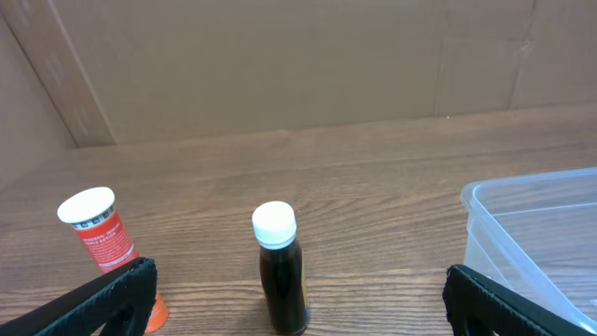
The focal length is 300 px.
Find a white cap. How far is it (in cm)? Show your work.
Position in the image: (274, 223)
Opposite edges: (270, 201), (278, 248)
Size in pixels = sqrt((278 - 270)**2 + (248 - 201)**2) = 48 px
True size ~ 3.4 cm
Distance = focal length * true size / size in pixels = 300 * 3.4 / 48 = 21.2 cm
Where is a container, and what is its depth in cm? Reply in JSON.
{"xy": [532, 227], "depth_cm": 26.4}
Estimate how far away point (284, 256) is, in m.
0.21
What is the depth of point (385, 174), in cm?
44.1
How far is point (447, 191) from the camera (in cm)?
38.9
